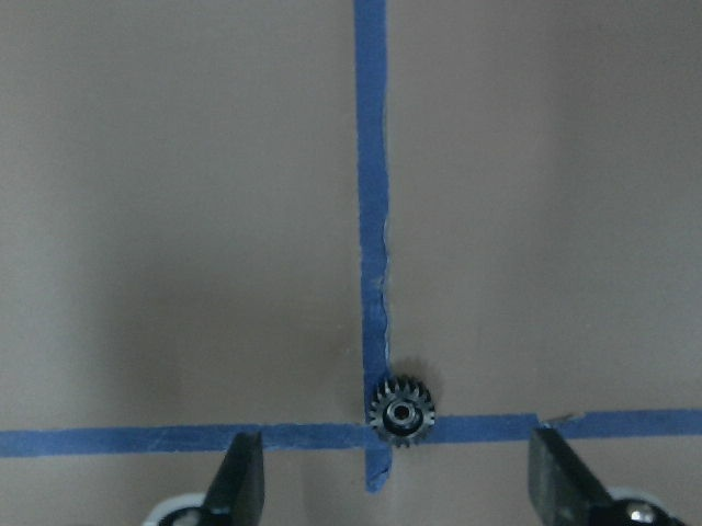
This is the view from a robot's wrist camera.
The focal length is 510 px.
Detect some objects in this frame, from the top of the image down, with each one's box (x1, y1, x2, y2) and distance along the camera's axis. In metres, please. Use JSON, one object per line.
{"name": "blue tape", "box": [354, 0, 392, 492], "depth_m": 0.158}
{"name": "black metal gear", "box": [370, 376, 435, 447], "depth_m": 0.171}
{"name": "blue tape", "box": [0, 410, 702, 481], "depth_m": 0.177}

